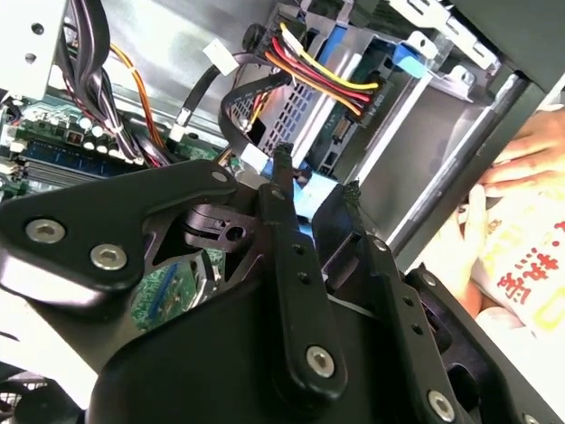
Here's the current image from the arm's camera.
Guess how far point 303,215 is from the lens. [meters] Leave out the unit.
0.203

farther from camera: point 164,168 or point 308,381?
point 164,168

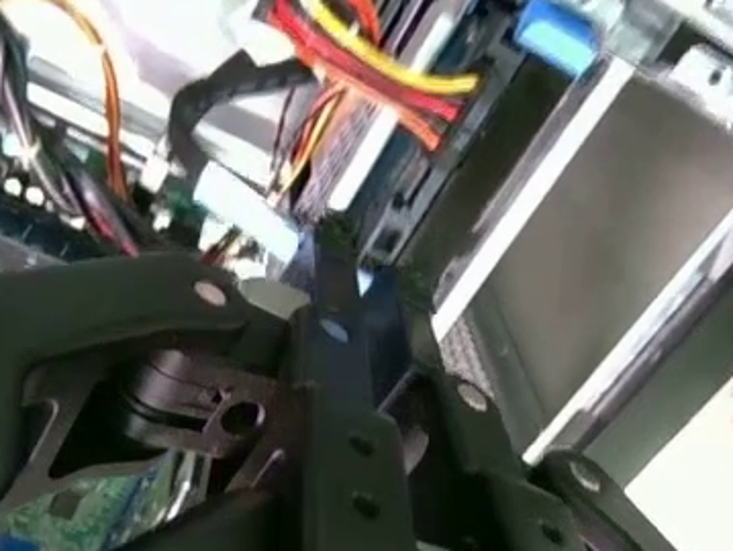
Guess how far point 156,496 is from the lens. [meters] Leave out the unit.
0.346

farther from camera: point 378,378 or point 480,329?
point 480,329

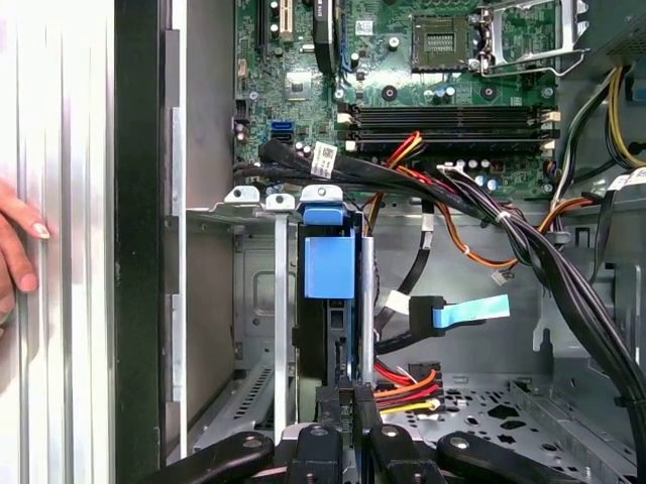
Guess how far point 284,22 is from the lens. [meters] Leave out the unit.
0.296

farther from camera: point 104,357 or point 262,203?
point 104,357

